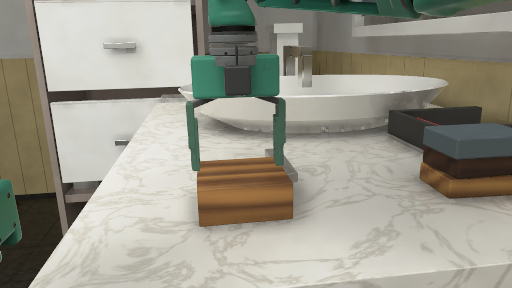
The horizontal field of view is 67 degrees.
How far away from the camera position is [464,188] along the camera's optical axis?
2.091 feet

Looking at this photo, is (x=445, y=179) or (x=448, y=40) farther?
(x=448, y=40)

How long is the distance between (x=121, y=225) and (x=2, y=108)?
9.294 feet

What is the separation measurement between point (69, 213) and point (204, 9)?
5.713 feet

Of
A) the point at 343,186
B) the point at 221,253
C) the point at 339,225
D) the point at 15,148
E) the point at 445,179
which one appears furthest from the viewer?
the point at 15,148

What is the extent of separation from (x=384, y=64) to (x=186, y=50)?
0.983 meters

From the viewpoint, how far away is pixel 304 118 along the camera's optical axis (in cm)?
103.5

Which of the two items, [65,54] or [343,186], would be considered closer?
[343,186]

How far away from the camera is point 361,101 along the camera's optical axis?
1.010 meters

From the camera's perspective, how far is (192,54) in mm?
1720

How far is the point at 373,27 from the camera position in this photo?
1784mm

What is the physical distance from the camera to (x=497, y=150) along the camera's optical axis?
2.033 ft

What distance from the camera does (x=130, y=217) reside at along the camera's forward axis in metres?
0.601

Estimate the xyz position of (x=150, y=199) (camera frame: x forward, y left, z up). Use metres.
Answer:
(0.669, 0.182, -0.096)

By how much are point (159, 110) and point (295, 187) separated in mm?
990

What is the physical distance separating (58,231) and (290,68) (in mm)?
1906

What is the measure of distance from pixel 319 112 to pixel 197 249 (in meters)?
0.612

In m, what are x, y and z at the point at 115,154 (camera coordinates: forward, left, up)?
(1.782, 0.646, -0.048)

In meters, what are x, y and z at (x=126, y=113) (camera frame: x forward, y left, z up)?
(1.743, 0.582, 0.137)

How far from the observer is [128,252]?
50.0cm

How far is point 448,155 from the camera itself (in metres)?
0.634

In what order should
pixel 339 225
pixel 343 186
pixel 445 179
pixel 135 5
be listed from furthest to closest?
pixel 135 5 → pixel 343 186 → pixel 445 179 → pixel 339 225
